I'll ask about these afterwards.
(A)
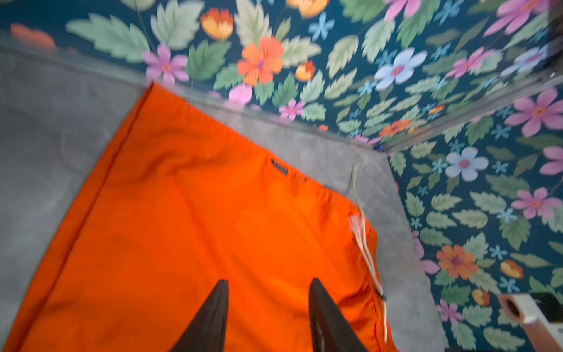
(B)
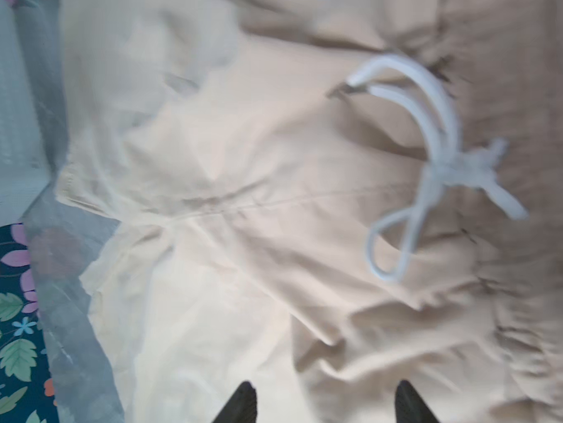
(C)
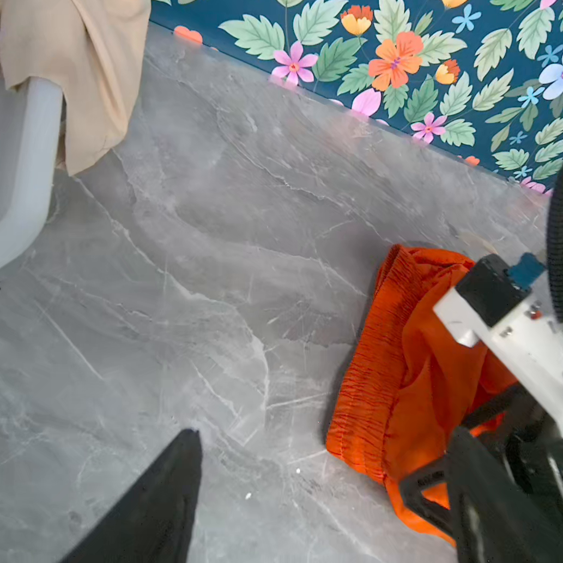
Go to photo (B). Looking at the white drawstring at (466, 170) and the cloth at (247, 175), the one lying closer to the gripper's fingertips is the white drawstring.
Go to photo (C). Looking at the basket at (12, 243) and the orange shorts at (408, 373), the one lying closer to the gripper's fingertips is the basket.
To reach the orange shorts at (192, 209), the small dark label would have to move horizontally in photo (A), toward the left.
